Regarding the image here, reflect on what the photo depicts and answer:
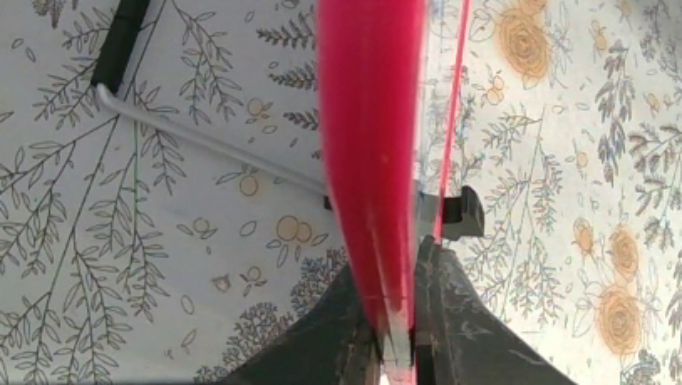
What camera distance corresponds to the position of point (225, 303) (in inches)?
11.14

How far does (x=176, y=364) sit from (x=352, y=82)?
0.224 metres

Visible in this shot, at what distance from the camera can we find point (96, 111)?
27.0cm

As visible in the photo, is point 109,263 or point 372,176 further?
point 109,263

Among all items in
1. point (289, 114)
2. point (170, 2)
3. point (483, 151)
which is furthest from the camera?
point (483, 151)

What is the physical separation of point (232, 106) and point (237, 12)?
1.67 inches

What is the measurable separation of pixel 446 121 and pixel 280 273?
0.396 feet

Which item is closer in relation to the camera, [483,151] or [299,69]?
[299,69]

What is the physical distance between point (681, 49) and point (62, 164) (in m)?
0.444

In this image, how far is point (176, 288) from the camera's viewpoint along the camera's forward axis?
27.4cm

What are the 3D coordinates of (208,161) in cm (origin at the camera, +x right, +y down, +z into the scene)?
(-5.1, -1.2, 29.0)

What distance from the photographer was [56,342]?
24.9cm

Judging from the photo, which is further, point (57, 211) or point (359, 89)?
point (57, 211)

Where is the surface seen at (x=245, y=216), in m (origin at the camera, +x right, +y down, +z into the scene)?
(-0.037, 0.009, 0.294)

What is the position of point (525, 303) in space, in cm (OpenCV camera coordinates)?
(9.7, 5.8, 37.2)

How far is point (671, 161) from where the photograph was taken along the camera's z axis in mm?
477

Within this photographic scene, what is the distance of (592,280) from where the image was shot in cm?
40.5

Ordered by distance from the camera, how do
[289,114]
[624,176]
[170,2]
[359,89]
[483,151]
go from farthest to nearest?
[624,176], [483,151], [289,114], [170,2], [359,89]

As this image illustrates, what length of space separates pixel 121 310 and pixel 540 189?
23.5 cm

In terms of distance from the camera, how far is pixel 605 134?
1.440 feet

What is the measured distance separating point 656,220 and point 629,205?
0.028m

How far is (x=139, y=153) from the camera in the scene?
0.905 feet

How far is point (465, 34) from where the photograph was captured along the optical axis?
1.258 feet
